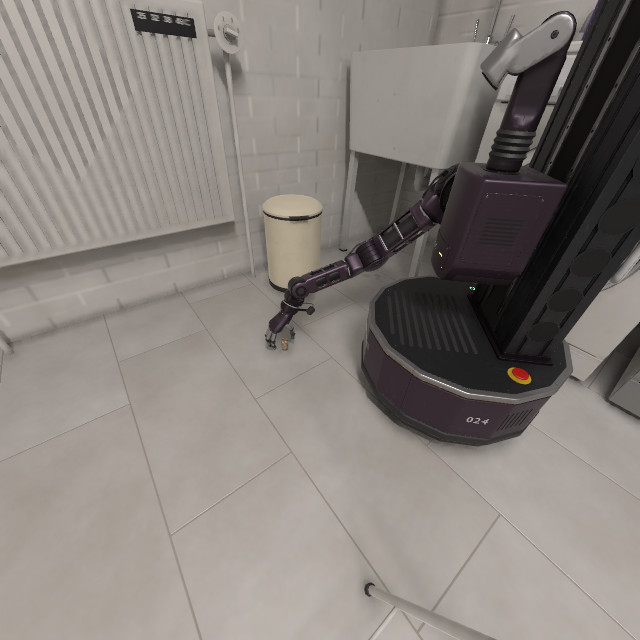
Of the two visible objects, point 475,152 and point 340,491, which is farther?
point 475,152

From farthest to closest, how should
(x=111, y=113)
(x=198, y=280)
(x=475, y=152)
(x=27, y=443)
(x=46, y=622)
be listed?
(x=198, y=280)
(x=475, y=152)
(x=111, y=113)
(x=27, y=443)
(x=46, y=622)

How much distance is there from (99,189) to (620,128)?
47.86 inches

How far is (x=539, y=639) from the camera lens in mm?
499

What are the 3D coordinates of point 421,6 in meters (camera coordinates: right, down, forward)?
(0.462, -1.428, 1.307)

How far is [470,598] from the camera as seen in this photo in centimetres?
53.7

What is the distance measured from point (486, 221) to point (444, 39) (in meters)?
1.478

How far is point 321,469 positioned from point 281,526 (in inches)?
5.82

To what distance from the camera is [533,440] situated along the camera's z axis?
2.597 ft

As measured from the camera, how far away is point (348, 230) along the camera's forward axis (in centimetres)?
161.8

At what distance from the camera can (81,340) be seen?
103.5 centimetres

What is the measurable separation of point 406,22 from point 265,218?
1.128m

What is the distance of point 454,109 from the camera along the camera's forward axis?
943mm

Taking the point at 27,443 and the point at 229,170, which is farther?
the point at 229,170

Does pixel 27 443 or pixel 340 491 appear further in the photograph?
pixel 27 443

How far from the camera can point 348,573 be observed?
559mm

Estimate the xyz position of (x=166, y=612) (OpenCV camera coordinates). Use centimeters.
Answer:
(-27.2, 51.9, 50.9)

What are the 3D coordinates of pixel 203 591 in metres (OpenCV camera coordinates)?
(-0.216, 0.503, 0.532)

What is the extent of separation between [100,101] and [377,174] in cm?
131.2

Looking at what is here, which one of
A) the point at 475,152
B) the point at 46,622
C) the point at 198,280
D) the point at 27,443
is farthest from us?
the point at 198,280

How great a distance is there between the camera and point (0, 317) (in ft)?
3.162

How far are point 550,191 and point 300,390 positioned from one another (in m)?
0.755

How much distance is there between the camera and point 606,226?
1.602ft
